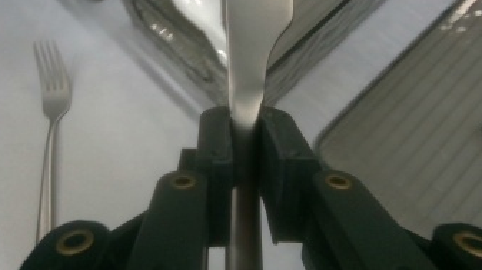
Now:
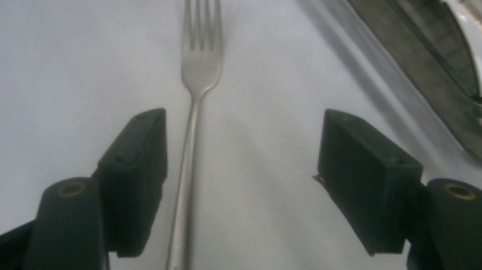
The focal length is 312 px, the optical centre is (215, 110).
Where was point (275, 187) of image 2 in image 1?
[112, 171]
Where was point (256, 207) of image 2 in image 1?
[100, 188]
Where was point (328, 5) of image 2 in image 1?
[140, 44]
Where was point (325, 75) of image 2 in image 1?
[141, 89]
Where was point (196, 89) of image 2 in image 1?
[54, 115]
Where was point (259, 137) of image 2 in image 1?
[99, 139]
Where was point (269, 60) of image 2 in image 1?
[103, 87]
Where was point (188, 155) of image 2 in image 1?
[48, 162]
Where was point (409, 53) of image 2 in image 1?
[182, 64]
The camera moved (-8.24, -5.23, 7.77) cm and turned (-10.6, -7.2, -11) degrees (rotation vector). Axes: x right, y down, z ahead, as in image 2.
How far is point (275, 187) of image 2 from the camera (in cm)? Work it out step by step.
In image 1: (112, 171)
Lens distortion: small
With the camera's turn undone = (112, 171) rotated by (10.6, 7.2, 11) degrees = (151, 96)
Parallax in x = 151 − 275 = -124 px
Pixels from centre = 151 − 215 = -64 px
Depth = (focal length × move right − pixels from centre × move ahead) ÷ parallax = (312 × (-8.24) − (-64) × 7.77) ÷ (-124) = (-2570.88 − (-497.28)) ÷ (-124) = -2073.6 ÷ (-124) = 16.7 cm
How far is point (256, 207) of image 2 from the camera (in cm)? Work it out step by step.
In image 1: (100, 188)
Lens distortion: small
With the camera's turn undone = (100, 188) rotated by (10.6, 7.2, 11) degrees = (138, 109)
Parallax in x = 138 − 256 = -118 px
Pixels from centre = 138 − 215 = -77 px
Depth = (focal length × move right − pixels from centre × move ahead) ÷ parallax = (312 × (-8.24) − (-77) × 7.77) ÷ (-118) = (-2570.88 − (-598.29)) ÷ (-118) = -1972.59 ÷ (-118) = 16.7 cm
